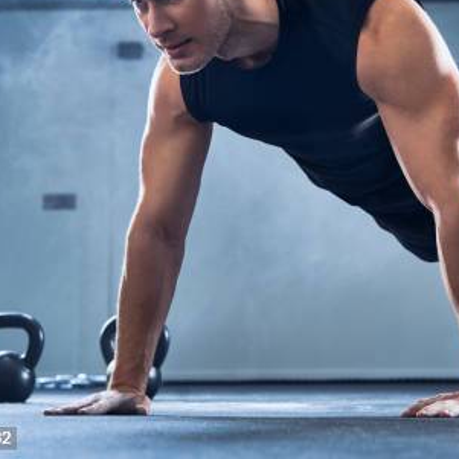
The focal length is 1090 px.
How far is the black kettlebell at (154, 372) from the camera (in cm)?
302.8
